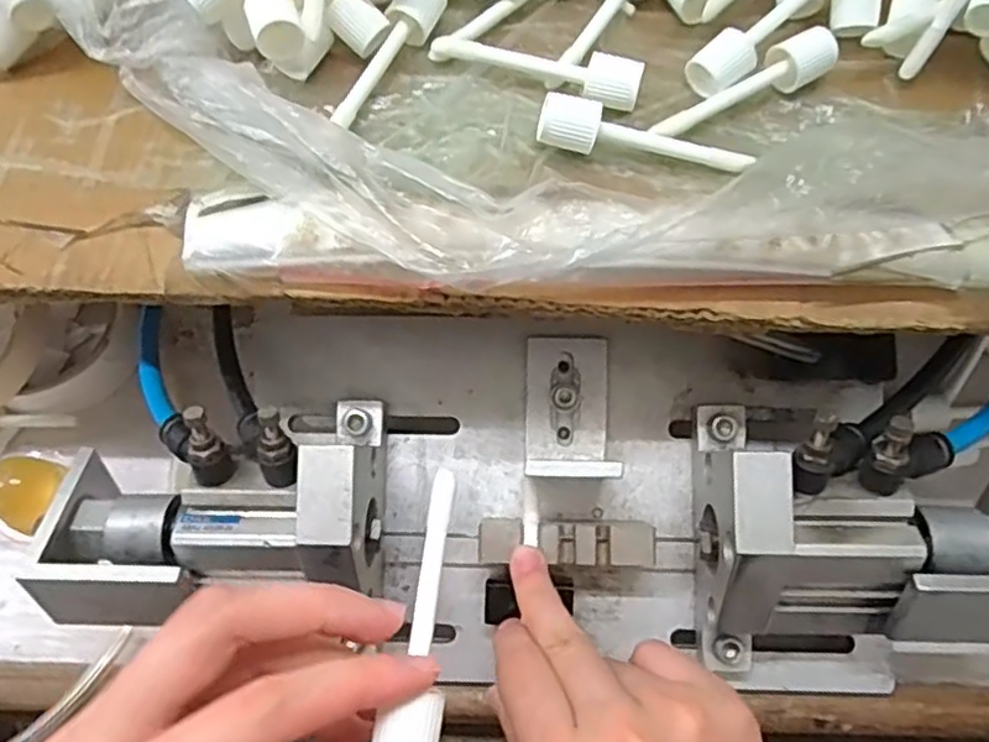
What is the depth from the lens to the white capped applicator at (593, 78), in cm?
29.6
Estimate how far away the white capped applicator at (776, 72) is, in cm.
29.7
